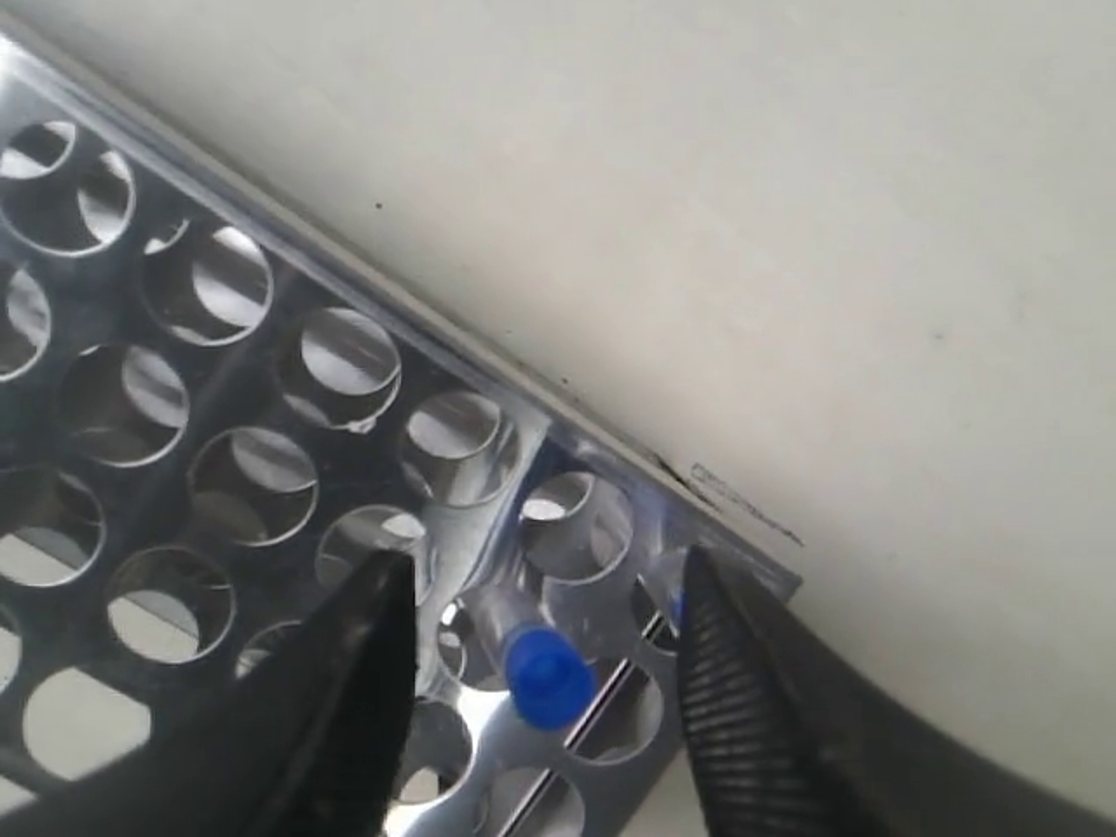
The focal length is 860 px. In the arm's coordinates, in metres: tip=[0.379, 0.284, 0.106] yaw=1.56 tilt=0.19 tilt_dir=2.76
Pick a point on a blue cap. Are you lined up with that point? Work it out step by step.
Blue cap: pixel (551, 684)
Where the gripper would land: (533, 515)
Gap right in the picture ≈ 0.001 m
Gap up in the picture ≈ -0.014 m
Picture right, in the arm's axes = (cos(yaw), sin(yaw)) = (cos(1.56), sin(1.56)) = (0.011, 1.000)
Picture up, in the arm's axes = (-sin(yaw), cos(yaw)) = (-1.000, 0.011)
Move = gap right × picture right + gap up × picture up = 0.001 × (0.011, 1.000) + (-0.014) × (-1.000, 0.011) = (0.014, 0.001) m
Goal = tip + move = (0.379, 0.284) + (0.014, 0.001) = (0.393, 0.285) m
Distance to move = √(0.014² + 0.001²) = 0.014 m
Lined up (within 0.02 m)? 0.014 < 0.02, so yes
